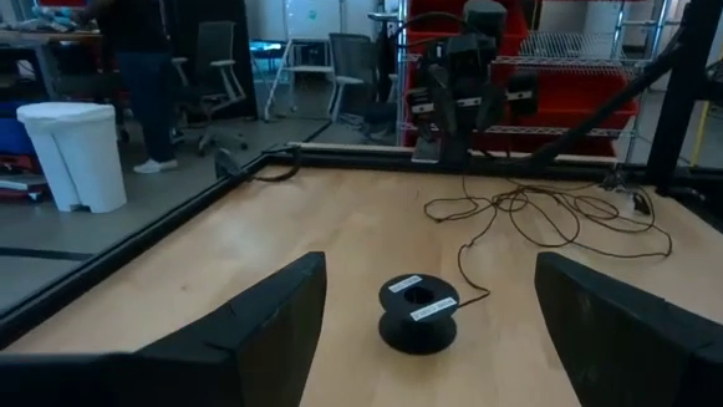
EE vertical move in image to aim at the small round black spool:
Down.
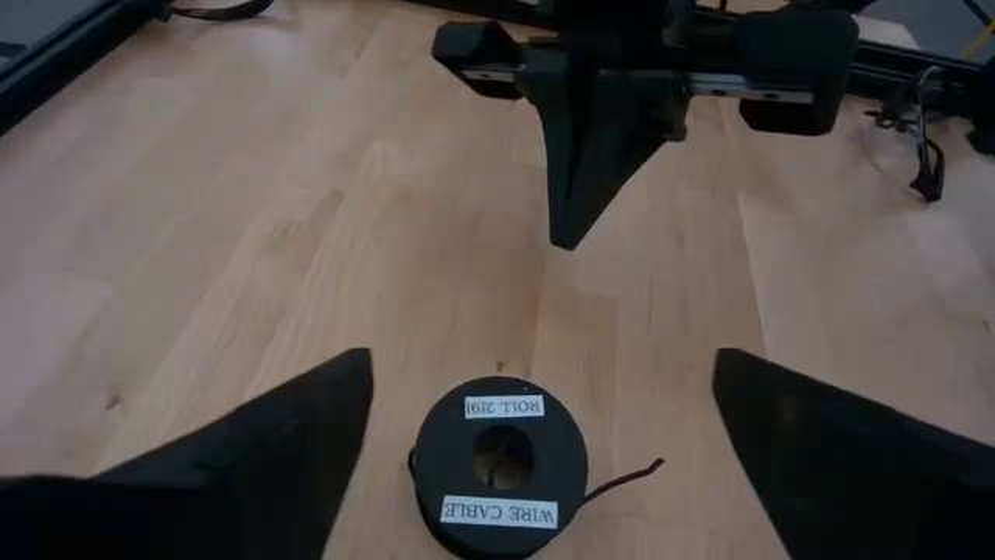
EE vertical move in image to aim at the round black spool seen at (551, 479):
Down.
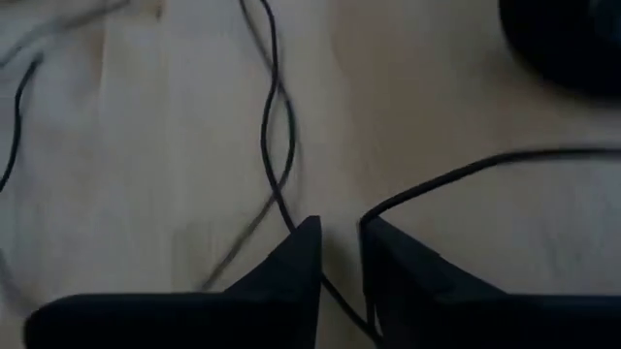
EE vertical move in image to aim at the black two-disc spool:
Up.
